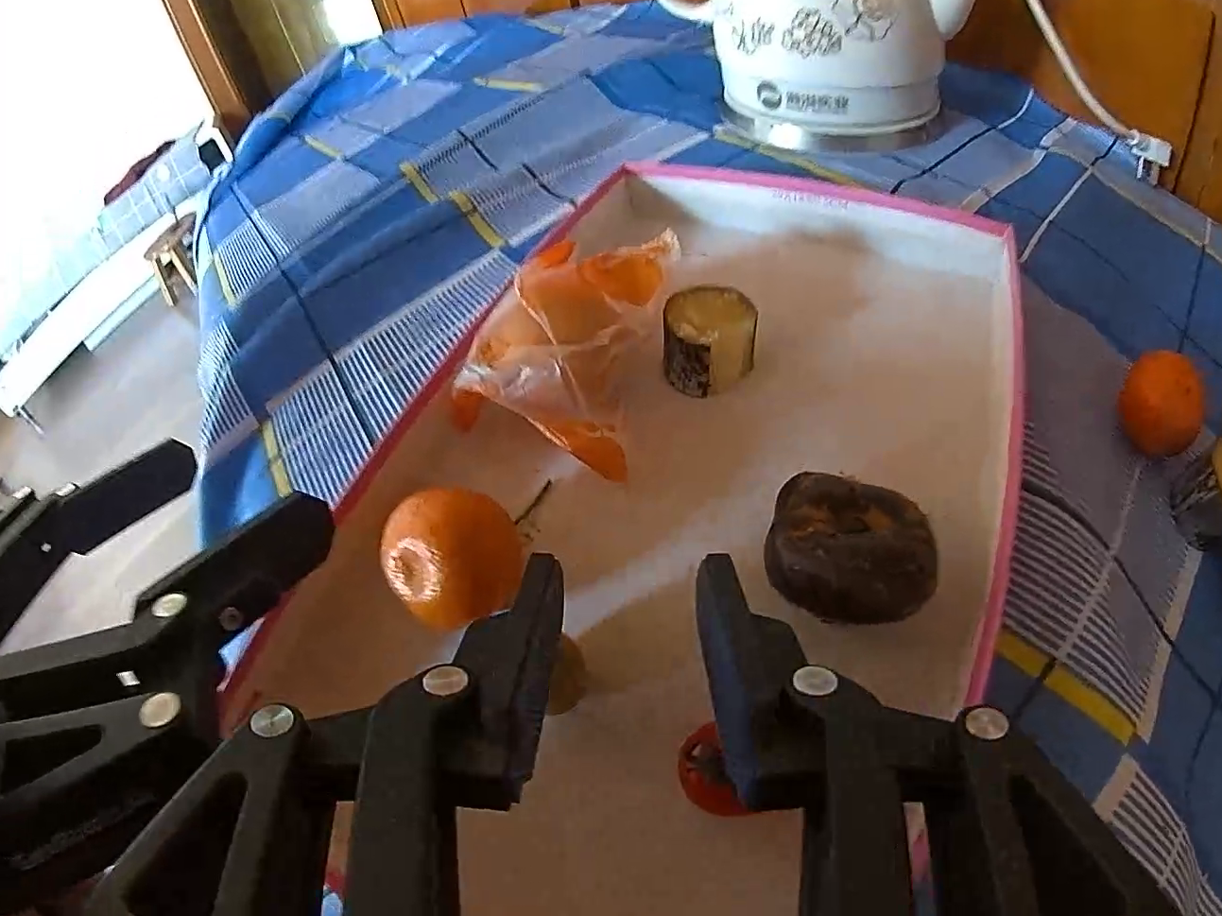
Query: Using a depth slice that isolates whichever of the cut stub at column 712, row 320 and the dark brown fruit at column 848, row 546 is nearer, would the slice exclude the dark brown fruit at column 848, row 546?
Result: no
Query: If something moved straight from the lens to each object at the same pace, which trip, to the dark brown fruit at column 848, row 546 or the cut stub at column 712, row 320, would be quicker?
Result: the dark brown fruit
